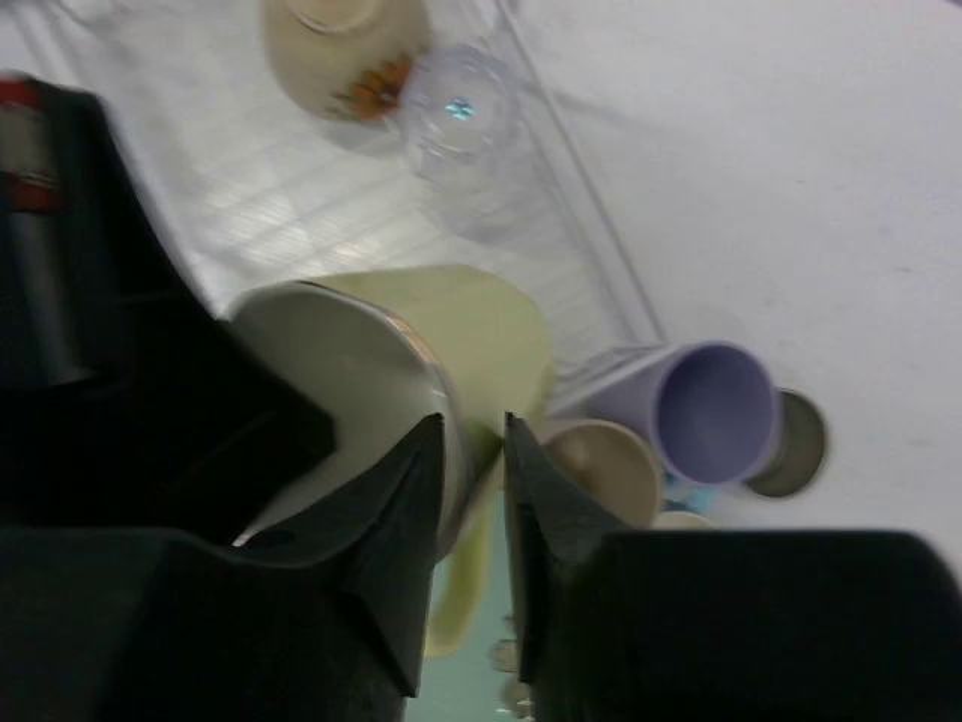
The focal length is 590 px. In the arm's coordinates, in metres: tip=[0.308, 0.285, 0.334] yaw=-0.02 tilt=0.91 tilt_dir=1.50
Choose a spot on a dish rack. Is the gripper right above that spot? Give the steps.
Dish rack: at (265, 191)
Where the gripper would land: (471, 427)
Offset right in the image ~ -0.154 m
Offset up in the image ~ 0.155 m
Image right, in the arm's axes = (cos(yaw), sin(yaw)) = (cos(-0.02), sin(-0.02)) = (1.000, -0.020)
Image up, in the arm's axes = (-sin(yaw), cos(yaw)) = (0.020, 1.000)
Move = offset right * image right + offset up * image up = -0.154 * (1.000, -0.020) + 0.155 * (0.020, 1.000) = (-0.151, 0.158) m
New position = tip + move = (0.308, 0.285) + (-0.151, 0.158) = (0.157, 0.443) m
Length of the move = sqrt((-0.151)**2 + 0.158**2) = 0.219 m
Lined up (within 0.02 m)? 0.219 >= 0.02, so no
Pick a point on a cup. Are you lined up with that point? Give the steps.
Cup: at (707, 406)
Where the gripper would land: (471, 427)
Offset right in the image ~ 0.166 m
Offset up in the image ~ -0.007 m, ignoring height (the point only appears above the landing spot because of the viewpoint)
Image right, in the arm's axes = (cos(yaw), sin(yaw)) = (cos(-0.02), sin(-0.02)) = (1.000, -0.020)
Image up, in the arm's axes = (-sin(yaw), cos(yaw)) = (0.020, 1.000)
Move = offset right * image right + offset up * image up = 0.166 * (1.000, -0.020) + (-0.007) * (0.020, 1.000) = (0.166, -0.010) m
New position = tip + move = (0.308, 0.285) + (0.166, -0.010) = (0.474, 0.275) m
Length of the move = sqrt(0.166**2 + (-0.010)**2) = 0.166 m
Lined up (within 0.02 m)? 0.166 >= 0.02, so no
